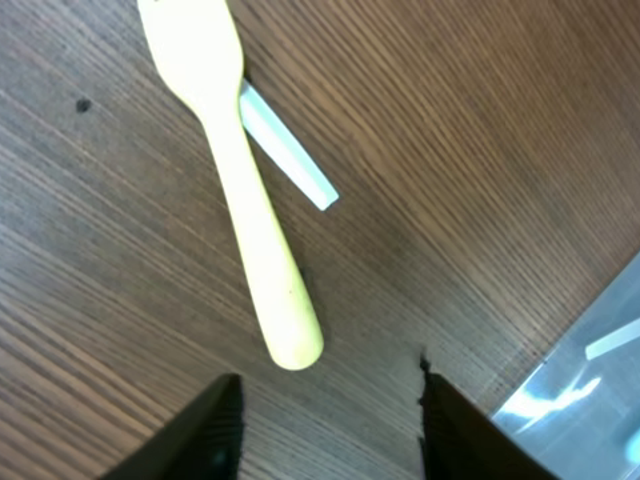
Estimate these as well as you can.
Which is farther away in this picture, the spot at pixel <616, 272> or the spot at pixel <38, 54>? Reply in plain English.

The farther one is the spot at pixel <616, 272>.

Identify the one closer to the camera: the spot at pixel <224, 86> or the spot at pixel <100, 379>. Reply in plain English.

The spot at pixel <224, 86> is closer to the camera.

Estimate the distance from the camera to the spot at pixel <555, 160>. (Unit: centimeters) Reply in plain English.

It's 18.2 centimeters away.

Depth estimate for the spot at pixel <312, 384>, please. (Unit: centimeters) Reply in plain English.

18.7 centimeters, roughly.

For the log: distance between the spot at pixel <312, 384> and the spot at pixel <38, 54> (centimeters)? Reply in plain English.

Estimated: 15.5 centimeters.

